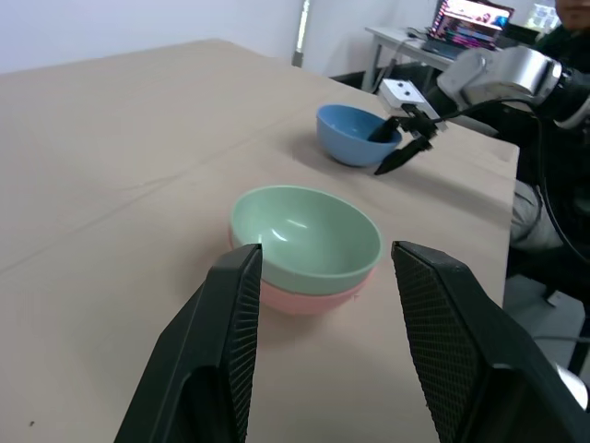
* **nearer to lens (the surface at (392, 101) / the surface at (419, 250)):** the surface at (419, 250)
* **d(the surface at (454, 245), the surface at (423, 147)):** 13.9 cm
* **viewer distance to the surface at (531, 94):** 42.5 cm
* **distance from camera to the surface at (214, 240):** 37.2 cm
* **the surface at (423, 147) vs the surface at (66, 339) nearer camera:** the surface at (66, 339)
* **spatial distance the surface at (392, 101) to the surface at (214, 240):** 30.1 cm
